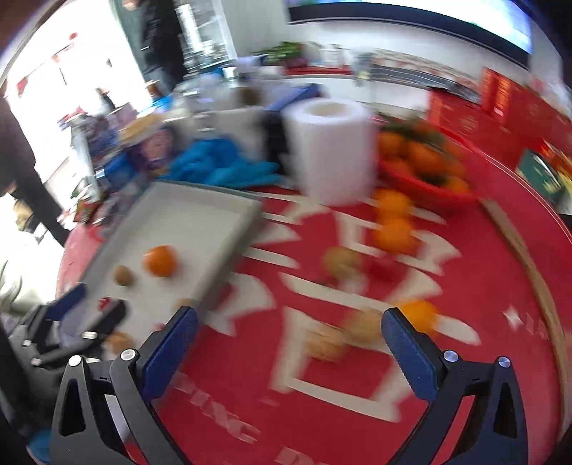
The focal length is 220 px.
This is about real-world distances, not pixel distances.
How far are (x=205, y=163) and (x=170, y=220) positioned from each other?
0.294 ft

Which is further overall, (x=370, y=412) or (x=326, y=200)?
(x=326, y=200)

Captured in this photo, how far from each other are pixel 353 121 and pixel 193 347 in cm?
24.3

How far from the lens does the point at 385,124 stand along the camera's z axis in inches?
8.02

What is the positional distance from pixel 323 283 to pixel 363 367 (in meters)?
0.079

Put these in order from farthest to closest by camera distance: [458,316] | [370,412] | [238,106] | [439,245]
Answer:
[238,106] → [439,245] → [458,316] → [370,412]

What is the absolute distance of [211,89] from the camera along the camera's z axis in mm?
218

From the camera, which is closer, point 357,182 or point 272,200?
point 357,182

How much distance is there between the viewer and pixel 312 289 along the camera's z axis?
18.5 cm

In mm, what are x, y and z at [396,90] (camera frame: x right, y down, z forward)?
(692, -983, 1026)

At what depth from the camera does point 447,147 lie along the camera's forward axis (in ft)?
0.679

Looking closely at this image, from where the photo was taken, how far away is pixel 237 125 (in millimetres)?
234

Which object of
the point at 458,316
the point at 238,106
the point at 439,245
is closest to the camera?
the point at 458,316

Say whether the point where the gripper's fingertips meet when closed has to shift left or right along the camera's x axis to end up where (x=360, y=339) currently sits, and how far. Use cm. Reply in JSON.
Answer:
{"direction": "right", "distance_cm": 5.0}

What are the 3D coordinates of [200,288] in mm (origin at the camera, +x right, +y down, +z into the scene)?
(-71, 35, 166)

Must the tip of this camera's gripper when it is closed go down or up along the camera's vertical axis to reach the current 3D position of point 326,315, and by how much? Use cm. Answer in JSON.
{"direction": "down", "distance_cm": 2.1}

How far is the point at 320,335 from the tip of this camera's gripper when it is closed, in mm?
33

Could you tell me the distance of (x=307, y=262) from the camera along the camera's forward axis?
7.93 inches

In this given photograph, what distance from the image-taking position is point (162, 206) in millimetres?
293

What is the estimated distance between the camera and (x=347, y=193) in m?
0.223

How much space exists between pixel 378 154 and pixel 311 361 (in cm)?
20.1

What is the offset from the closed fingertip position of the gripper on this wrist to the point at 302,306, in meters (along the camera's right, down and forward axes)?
(0.011, 0.015, 0.048)

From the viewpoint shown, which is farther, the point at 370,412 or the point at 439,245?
the point at 439,245

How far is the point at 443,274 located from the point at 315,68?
177.1 cm

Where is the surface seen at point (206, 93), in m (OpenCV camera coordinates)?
(-0.102, -0.190, 0.215)

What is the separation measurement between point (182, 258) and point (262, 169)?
0.466ft

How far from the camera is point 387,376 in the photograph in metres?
0.131
